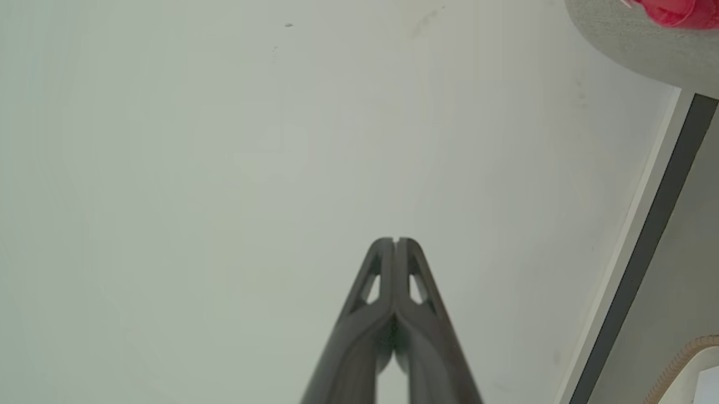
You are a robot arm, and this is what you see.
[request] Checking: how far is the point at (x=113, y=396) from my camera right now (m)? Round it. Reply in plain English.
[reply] Roughly 0.78 meters from the viewpoint.
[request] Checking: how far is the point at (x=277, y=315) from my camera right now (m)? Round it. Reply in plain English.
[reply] Roughly 0.69 meters from the viewpoint.
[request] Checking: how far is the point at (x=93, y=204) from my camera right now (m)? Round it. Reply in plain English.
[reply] Roughly 0.63 meters from the viewpoint.
